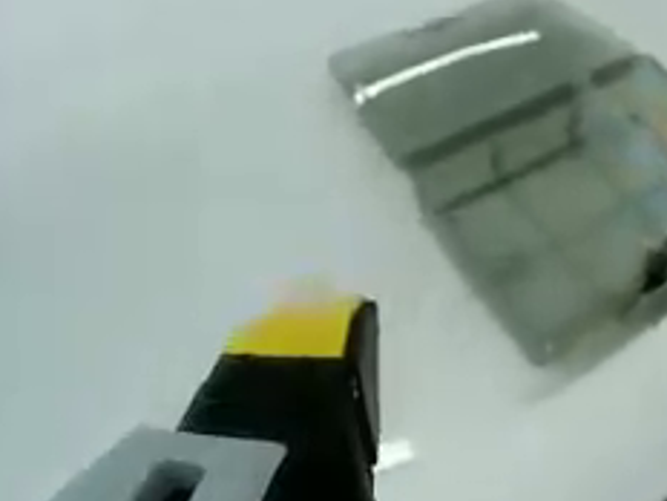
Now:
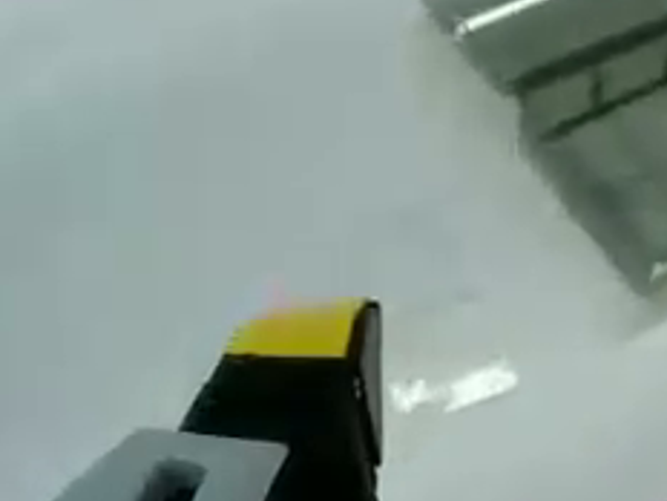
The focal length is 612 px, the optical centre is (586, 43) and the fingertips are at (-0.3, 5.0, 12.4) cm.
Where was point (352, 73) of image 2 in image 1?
[262, 144]
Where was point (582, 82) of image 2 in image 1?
[480, 153]
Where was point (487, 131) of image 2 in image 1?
[387, 202]
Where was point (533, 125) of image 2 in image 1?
[431, 197]
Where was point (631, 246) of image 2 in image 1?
[526, 319]
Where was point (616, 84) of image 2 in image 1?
[516, 155]
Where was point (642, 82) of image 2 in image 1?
[543, 151]
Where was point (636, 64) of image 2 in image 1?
[536, 134]
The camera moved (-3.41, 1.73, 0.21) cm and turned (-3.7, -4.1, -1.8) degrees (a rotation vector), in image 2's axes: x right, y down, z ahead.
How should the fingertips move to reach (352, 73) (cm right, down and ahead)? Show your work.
Match in image 1: (262, 144)
Lens distortion: too large to triangulate
Depth by eye ≈ 35.1 cm
Right of the camera ≈ -14.2 cm
Down from the camera ≈ 1.8 cm
Offset = (right, down, depth) − fingertips = (-14.2, 1.8, 35.1) − (-0.3, 5.0, 12.4) = (-13.9, -3.2, 22.7) cm
Would closing now pinch that exact spot? no
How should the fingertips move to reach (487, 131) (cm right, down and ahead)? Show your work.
Match in image 1: (387, 202)
Lens distortion: too large to triangulate
Depth by eye ≈ 33.0 cm
Right of the camera ≈ -5.5 cm
Down from the camera ≈ 4.8 cm
Offset = (right, down, depth) − fingertips = (-5.5, 4.8, 33.0) − (-0.3, 5.0, 12.4) = (-5.2, -0.2, 20.6) cm
Would closing now pinch that exact spot? no
